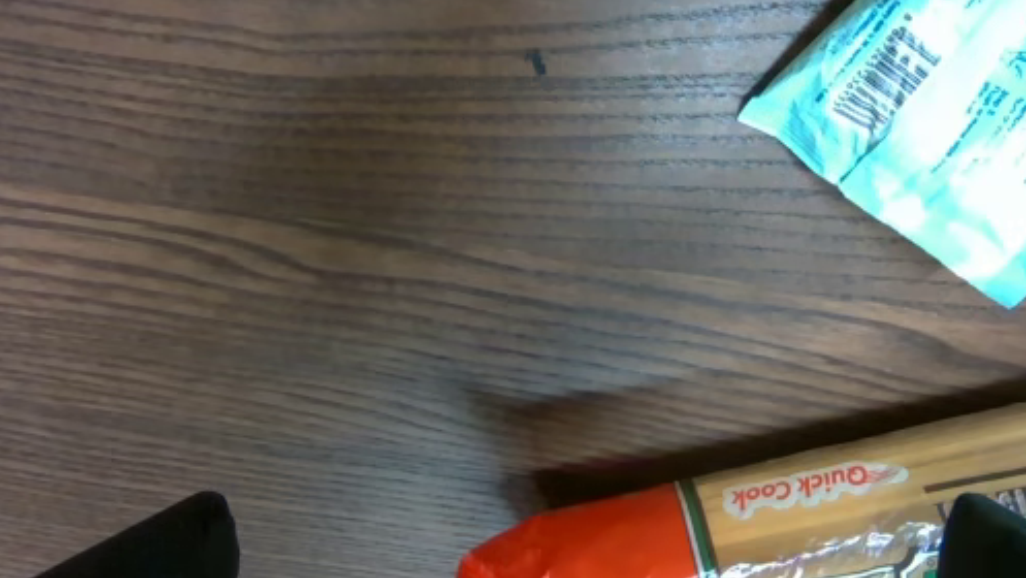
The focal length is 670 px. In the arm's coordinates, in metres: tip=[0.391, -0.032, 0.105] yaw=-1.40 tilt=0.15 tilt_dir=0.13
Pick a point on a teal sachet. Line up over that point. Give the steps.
Teal sachet: pixel (1008, 87)
Going straight down, the gripper lands at: (573, 295)
Error right in the picture ≈ 0.103 m
Error up in the picture ≈ 0.061 m
Picture right, in the arm's axes = (cos(yaw), sin(yaw)) = (cos(-1.40), sin(-1.40)) = (0.170, -0.985)
Picture up, in the arm's axes = (-sin(yaw), cos(yaw)) = (0.985, 0.170)
Move = error right × picture right + error up × picture up = 0.103 × (0.170, -0.985) + 0.061 × (0.985, 0.170) = (0.078, -0.091) m
New position = tip + move = (0.391, -0.032) + (0.078, -0.091) = (0.469, -0.123) m
Length of the move = √(0.078² + (-0.091)²) = 0.120 m
Lined up to begin with (within 0.02 m)? 0.120 ≥ 0.02, so no
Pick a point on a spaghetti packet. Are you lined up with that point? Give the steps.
Spaghetti packet: pixel (843, 562)
Going straight down, the gripper lands at: (573, 295)
Error right in the picture ≈ 0.074 m
Error up in the picture ≈ -0.064 m
Picture right, in the arm's axes = (cos(yaw), sin(yaw)) = (cos(-1.40), sin(-1.40)) = (0.170, -0.985)
Picture up, in the arm's axes = (-sin(yaw), cos(yaw)) = (0.985, 0.170)
Move = error right × picture right + error up × picture up = 0.074 × (0.170, -0.985) + (-0.064) × (0.985, 0.170) = (-0.050, -0.084) m
New position = tip + move = (0.391, -0.032) + (-0.050, -0.084) = (0.341, -0.116) m
Length of the move = √((-0.050)² + (-0.084)²) = 0.098 m
Lined up (within 0.02 m)? 0.098 ≥ 0.02, so no
